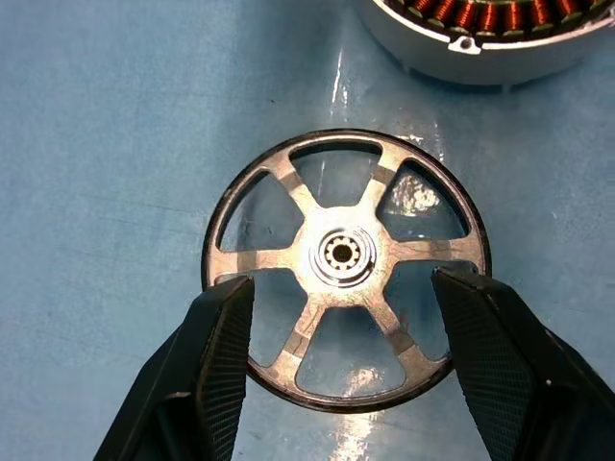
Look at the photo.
Let me know the depth of the point at [122, 378].
a) 15.8 centimetres b) 30.6 centimetres
Answer:
a) 15.8 centimetres
Camera distance of the point at [425, 17]?
a) 35.8 centimetres b) 10.2 centimetres c) 19.1 centimetres
Answer:
b) 10.2 centimetres
What's the distance to the point at [451, 108] from the camera position?
a) 7.4 centimetres b) 4.3 centimetres c) 12.8 centimetres
Answer:
c) 12.8 centimetres
If you stretched a string from the point at [32, 168] straight to the point at [237, 408], how long would it be?
a) 28.8 centimetres b) 15.4 centimetres
Answer:
b) 15.4 centimetres
How do the point at [237, 408] and the point at [333, 446] compare, which is closer to the camera?
a) the point at [237, 408] b) the point at [333, 446]
Answer:
a) the point at [237, 408]
Measure the point at [122, 378] to the point at [425, 17], straight line.
a) 4.1 centimetres b) 17.2 centimetres c) 2.0 centimetres d) 8.4 centimetres
Answer:
b) 17.2 centimetres
How much farther away does the point at [32, 168] sit than the point at [529, 94]?
a) 4.4 centimetres b) 6.6 centimetres
Answer:
a) 4.4 centimetres
